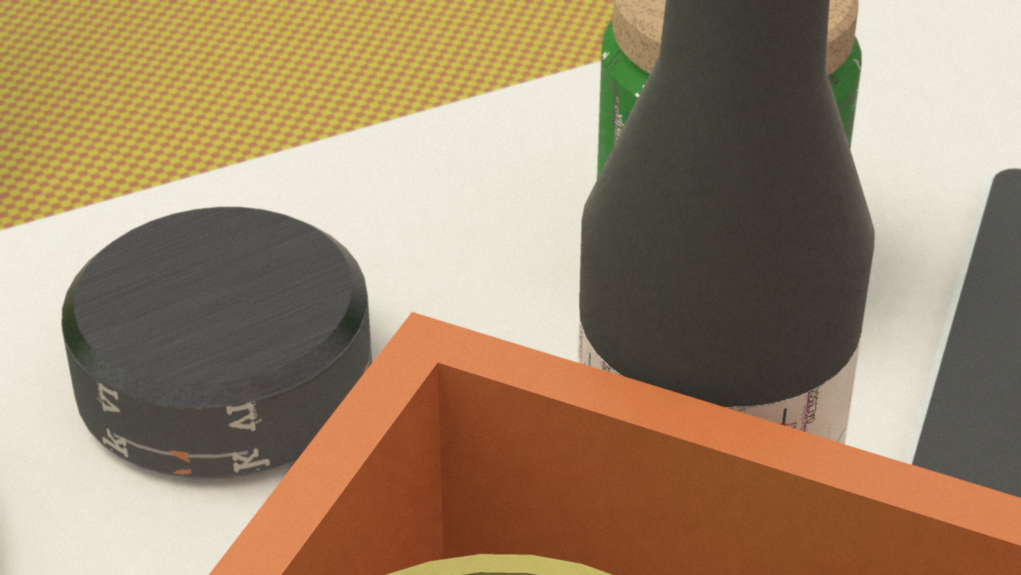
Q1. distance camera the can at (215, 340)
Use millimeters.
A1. Around 537 millimetres.

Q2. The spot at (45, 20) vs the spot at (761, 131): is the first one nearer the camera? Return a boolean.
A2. false

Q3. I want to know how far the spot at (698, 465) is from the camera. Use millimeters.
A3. Estimated at 388 millimetres.

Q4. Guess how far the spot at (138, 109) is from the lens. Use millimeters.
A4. Depth: 2020 millimetres.

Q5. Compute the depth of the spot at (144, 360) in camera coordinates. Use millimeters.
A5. About 530 millimetres.

